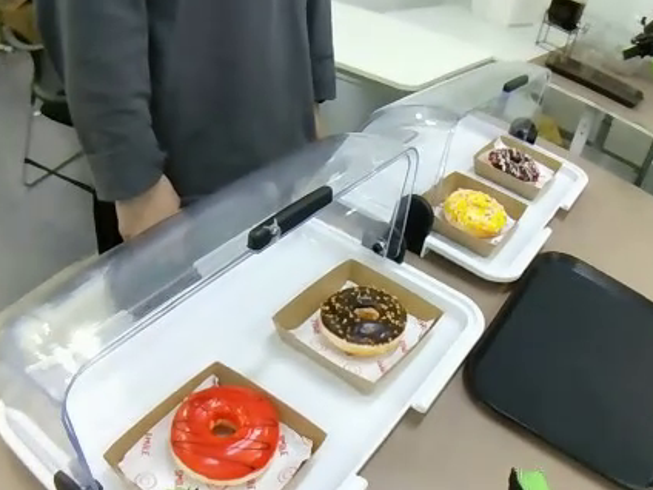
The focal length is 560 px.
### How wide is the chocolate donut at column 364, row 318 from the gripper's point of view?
Approximately 87 mm

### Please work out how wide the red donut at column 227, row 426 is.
Approximately 91 mm

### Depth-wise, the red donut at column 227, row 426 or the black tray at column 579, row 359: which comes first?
The red donut

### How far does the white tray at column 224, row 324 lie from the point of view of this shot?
Approximately 593 mm

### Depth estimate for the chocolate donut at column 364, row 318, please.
Approximately 584 mm

